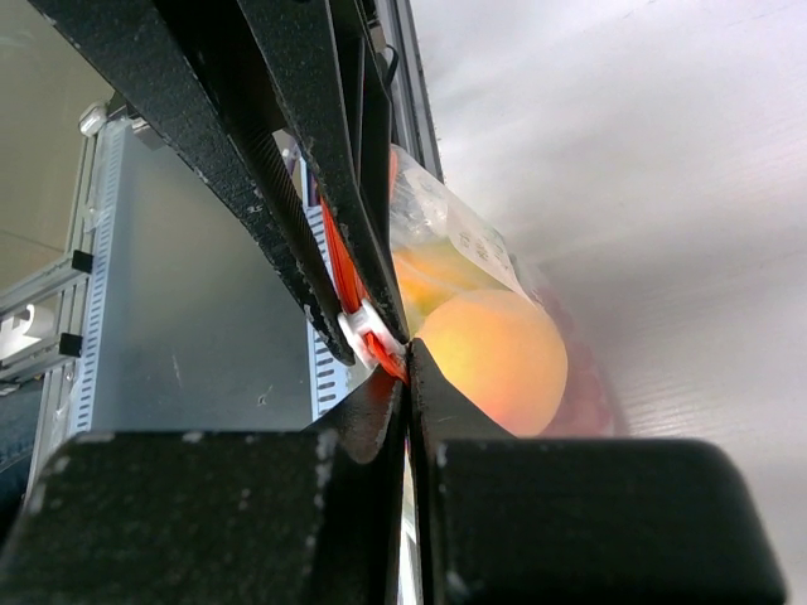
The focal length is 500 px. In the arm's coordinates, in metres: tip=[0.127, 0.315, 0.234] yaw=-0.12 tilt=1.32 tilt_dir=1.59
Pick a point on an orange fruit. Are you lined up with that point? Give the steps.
Orange fruit: at (494, 343)
Where the gripper would land, going straight down: (405, 361)
Gap right in the image ≈ -0.001 m
Gap up in the image ≈ 0.033 m
Image right, in the arm's axes = (cos(yaw), sin(yaw)) = (cos(-0.12), sin(-0.12)) = (0.993, -0.120)
Image up, in the arm's axes = (-sin(yaw), cos(yaw)) = (0.120, 0.993)
Move = gap right × image right + gap up × image up = -0.001 × (0.993, -0.120) + 0.033 × (0.120, 0.993) = (0.003, 0.033) m
Target = tip + move = (0.127, 0.315) + (0.003, 0.033) = (0.130, 0.348) m
Distance to move = √(0.003² + 0.033²) = 0.033 m
Lined up (within 0.02 m)? 0.033 ≥ 0.02, so no
